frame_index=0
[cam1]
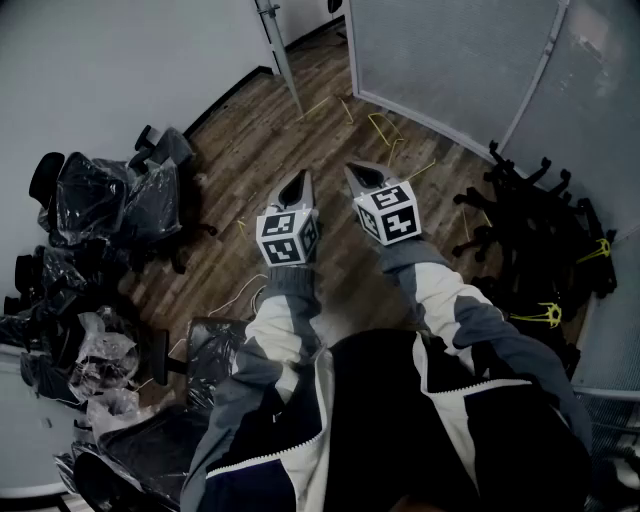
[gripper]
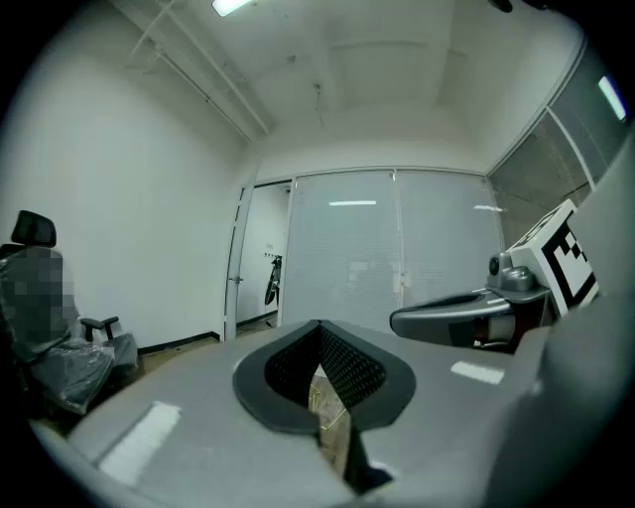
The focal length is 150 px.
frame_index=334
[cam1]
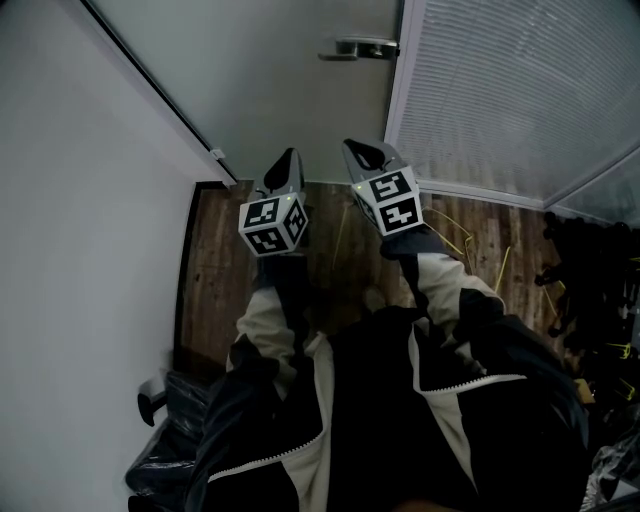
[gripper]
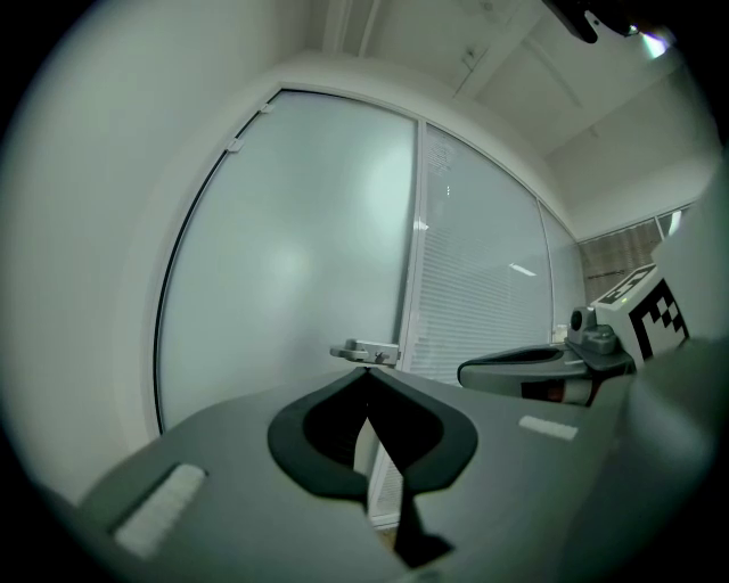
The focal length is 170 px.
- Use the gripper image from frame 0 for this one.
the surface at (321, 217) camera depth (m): 1.56
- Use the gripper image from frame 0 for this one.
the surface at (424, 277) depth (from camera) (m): 1.20
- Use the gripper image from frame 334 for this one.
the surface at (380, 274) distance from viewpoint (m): 0.59
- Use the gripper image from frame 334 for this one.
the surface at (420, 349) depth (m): 0.58
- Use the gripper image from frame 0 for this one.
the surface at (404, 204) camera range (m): 1.34
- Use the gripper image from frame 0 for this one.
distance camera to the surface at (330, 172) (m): 1.61
